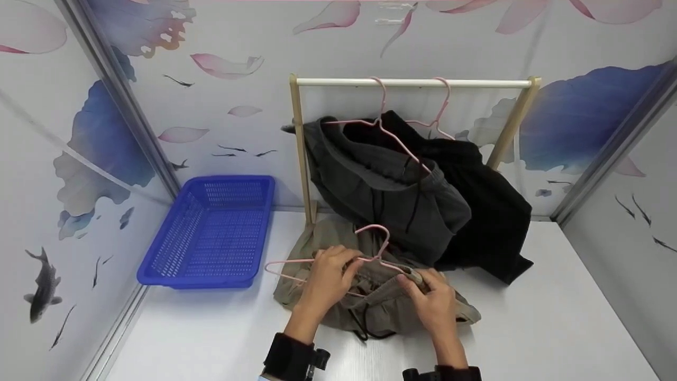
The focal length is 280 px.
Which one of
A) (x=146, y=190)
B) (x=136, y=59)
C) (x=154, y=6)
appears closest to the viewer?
(x=154, y=6)

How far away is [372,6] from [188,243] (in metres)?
0.737

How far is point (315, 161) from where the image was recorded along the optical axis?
74.9 cm

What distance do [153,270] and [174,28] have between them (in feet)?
1.755

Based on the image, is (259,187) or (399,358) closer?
(399,358)

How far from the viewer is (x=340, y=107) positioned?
2.259ft

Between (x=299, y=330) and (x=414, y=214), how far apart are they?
304 mm

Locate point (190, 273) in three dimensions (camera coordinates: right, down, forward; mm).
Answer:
(-375, 219, 736)

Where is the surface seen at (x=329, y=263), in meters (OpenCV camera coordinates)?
(-0.007, 0.127, 0.484)

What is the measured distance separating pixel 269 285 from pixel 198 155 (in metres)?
0.432

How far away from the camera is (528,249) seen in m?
0.771

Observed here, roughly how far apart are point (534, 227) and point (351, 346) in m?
0.649

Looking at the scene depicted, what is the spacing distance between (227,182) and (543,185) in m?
0.938

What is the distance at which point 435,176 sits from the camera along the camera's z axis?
525 mm

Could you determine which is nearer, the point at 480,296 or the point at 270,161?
the point at 480,296

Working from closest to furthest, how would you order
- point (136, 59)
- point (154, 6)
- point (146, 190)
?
point (154, 6) → point (136, 59) → point (146, 190)

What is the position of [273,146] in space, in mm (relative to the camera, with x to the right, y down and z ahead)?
(-168, -121, 786)

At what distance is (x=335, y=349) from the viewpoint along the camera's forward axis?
2.000ft

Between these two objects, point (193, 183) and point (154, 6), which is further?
point (193, 183)

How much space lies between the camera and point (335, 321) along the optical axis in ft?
2.073

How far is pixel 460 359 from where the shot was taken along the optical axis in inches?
17.20

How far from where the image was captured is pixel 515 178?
80.3cm

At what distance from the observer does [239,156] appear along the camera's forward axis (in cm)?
82.0
